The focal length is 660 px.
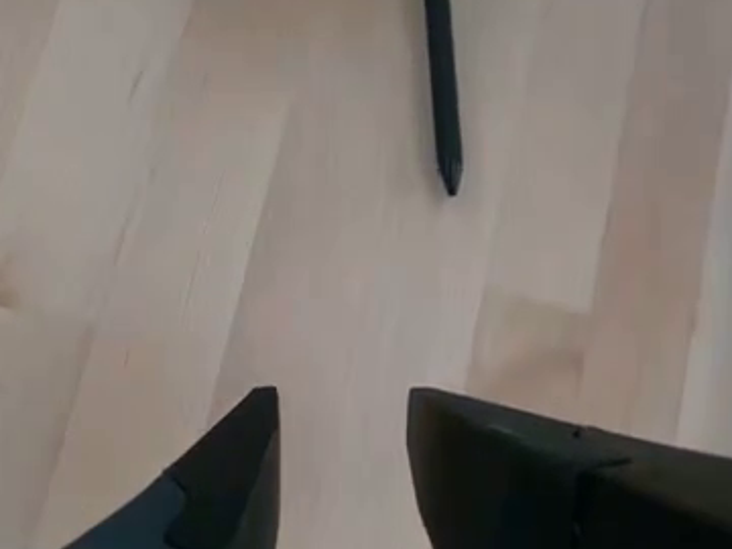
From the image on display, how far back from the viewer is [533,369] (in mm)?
277

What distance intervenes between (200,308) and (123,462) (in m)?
0.061

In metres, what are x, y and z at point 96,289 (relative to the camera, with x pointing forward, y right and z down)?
(0.229, -0.096, 0.005)

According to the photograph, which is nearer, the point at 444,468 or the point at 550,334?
the point at 444,468

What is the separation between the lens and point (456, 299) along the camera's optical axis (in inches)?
10.66

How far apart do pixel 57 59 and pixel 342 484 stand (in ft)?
0.620

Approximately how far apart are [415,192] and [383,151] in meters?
0.021

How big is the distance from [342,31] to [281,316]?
0.118 m

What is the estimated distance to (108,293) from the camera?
23.0cm

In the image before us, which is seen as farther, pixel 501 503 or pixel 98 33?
pixel 98 33

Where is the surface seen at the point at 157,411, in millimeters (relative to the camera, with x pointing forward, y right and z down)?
(229, -74, 49)

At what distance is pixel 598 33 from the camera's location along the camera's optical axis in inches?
12.23

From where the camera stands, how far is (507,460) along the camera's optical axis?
0.256ft

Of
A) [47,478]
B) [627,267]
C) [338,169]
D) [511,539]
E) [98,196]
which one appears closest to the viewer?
[511,539]

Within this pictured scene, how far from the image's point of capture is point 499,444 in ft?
0.262

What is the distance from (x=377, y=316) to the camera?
0.260 m

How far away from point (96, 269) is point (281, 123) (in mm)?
90

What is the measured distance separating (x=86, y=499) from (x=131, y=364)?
0.159 feet

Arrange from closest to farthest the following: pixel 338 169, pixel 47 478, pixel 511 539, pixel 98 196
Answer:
pixel 511 539
pixel 47 478
pixel 98 196
pixel 338 169

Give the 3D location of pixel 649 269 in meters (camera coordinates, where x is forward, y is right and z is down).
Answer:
(0.300, 0.118, -0.002)

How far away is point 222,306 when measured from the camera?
0.242m

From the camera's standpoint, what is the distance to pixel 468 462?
85 millimetres

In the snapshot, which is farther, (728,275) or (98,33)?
(728,275)
